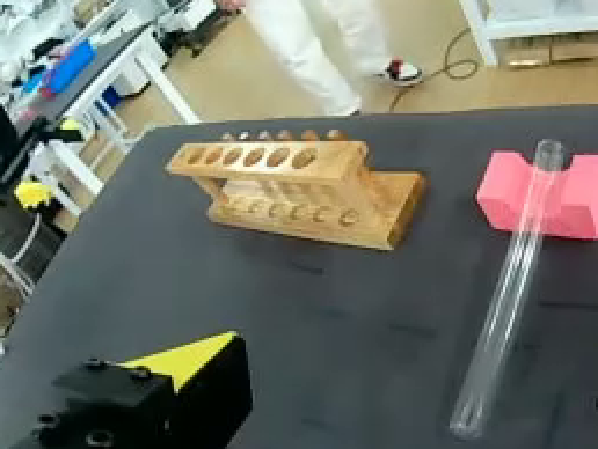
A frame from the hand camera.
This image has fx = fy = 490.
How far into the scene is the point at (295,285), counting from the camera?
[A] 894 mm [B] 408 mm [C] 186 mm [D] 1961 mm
[B] 408 mm
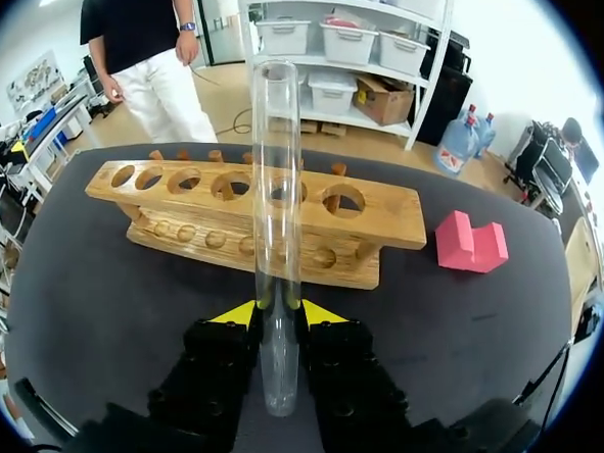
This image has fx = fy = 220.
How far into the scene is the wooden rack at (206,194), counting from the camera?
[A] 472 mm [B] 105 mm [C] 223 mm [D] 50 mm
[B] 105 mm
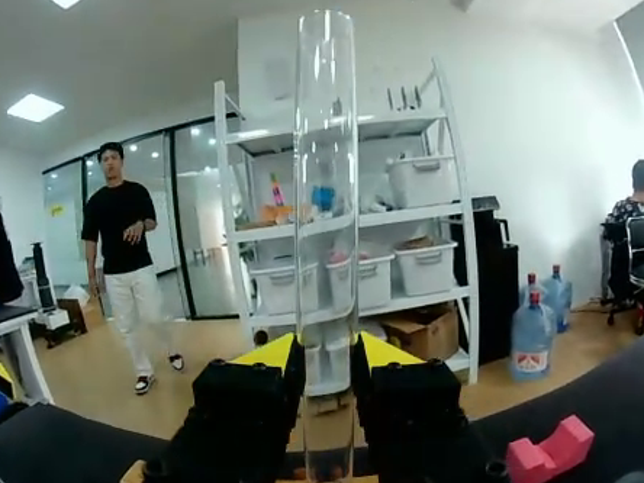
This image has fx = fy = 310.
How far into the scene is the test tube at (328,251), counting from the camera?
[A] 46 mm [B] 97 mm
[B] 97 mm
